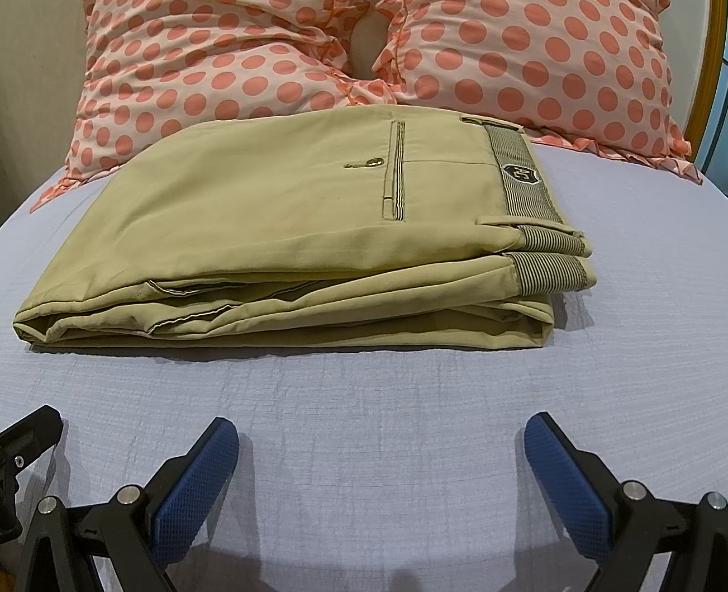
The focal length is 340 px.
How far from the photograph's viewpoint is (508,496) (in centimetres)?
9.0

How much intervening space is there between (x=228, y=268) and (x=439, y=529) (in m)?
0.119

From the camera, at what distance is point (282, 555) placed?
8.1cm

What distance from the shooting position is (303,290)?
132 millimetres

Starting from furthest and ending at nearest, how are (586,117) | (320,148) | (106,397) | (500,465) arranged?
(586,117) → (320,148) → (106,397) → (500,465)

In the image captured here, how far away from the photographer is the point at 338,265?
13.0 cm

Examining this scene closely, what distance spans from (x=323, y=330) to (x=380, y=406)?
0.127 feet

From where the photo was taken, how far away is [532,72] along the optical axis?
25.9 cm

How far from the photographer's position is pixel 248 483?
0.098m

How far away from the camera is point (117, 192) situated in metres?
0.214

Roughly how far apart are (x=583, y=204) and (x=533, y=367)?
0.538 ft

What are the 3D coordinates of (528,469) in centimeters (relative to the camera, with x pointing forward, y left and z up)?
(9.5, -5.5, -5.8)

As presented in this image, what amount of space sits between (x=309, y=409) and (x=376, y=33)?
51.4 cm

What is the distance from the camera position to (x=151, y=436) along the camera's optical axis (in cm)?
10.9

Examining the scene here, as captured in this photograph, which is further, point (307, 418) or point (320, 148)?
point (320, 148)

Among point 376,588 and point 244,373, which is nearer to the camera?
point 376,588

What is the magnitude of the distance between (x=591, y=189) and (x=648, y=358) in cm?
17.2

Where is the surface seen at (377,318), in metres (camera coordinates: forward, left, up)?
(0.130, -0.005, -0.009)

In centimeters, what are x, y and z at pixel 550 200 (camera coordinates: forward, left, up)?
(17.1, -10.5, 5.6)

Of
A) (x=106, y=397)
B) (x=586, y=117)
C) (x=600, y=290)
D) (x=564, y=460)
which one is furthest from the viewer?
(x=586, y=117)

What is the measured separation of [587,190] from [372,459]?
0.261 metres

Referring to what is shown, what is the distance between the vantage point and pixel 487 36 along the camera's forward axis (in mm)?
253

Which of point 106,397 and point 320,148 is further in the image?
point 320,148
